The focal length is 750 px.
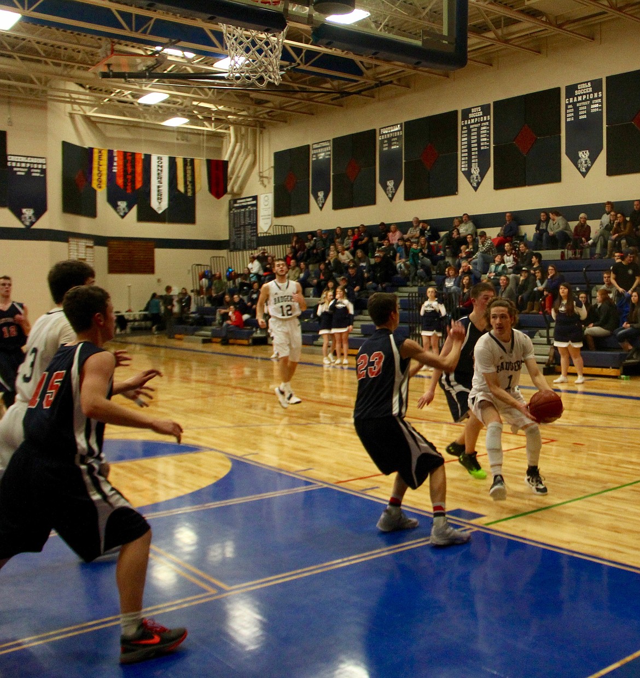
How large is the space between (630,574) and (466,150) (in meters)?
16.9

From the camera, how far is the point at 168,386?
12.1 m

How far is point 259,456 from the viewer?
688 cm

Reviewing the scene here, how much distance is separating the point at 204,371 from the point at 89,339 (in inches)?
446

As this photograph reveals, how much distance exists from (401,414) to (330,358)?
1120 centimetres

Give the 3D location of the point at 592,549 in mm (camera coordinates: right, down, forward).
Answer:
(1542, 1192, 4250)

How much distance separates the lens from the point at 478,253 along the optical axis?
54.7 ft

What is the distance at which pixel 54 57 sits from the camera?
20.5 meters

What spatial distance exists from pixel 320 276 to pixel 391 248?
2.13m

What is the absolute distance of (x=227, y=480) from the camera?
5.99 m

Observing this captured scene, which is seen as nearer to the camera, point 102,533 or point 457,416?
point 102,533

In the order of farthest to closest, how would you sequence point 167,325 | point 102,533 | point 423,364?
point 167,325 → point 423,364 → point 102,533

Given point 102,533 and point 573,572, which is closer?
point 102,533

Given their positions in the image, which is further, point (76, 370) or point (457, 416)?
point (457, 416)

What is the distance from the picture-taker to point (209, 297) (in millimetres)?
25078

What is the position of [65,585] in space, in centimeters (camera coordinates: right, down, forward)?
(-130, 126, 385)

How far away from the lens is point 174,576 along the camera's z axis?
393 cm

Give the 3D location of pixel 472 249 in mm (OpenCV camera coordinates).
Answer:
(3612, -2121, 17781)

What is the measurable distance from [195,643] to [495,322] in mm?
3034

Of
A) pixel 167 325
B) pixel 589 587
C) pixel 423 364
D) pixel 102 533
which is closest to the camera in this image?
pixel 102 533

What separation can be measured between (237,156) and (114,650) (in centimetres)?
2549

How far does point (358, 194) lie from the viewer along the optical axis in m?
22.6

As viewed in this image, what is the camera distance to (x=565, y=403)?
992 cm
